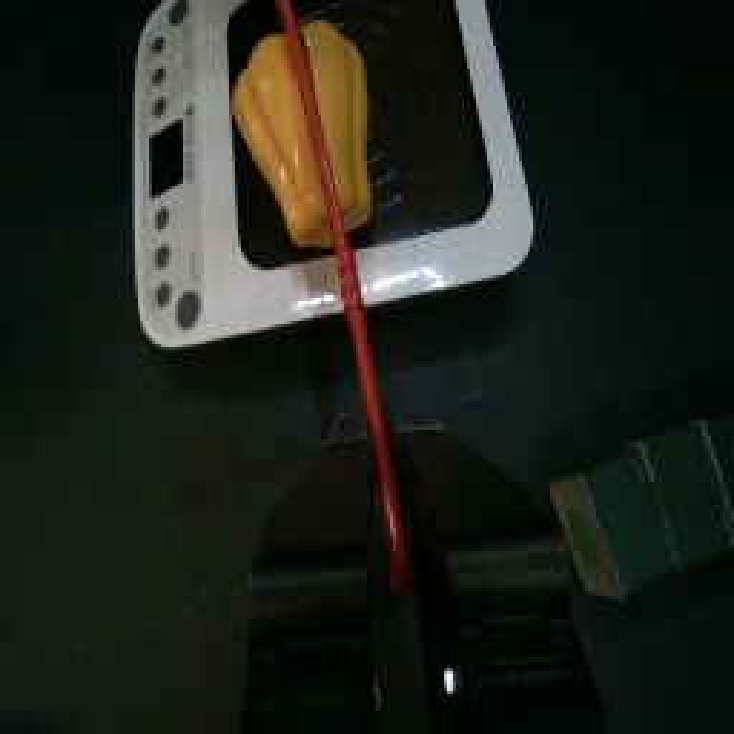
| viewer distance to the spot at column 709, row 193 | 219 millimeters |
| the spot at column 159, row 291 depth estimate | 205 millimeters |
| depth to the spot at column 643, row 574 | 155 millimeters |
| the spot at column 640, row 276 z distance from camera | 213 millimeters |
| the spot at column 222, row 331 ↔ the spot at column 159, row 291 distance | 38 millimeters |
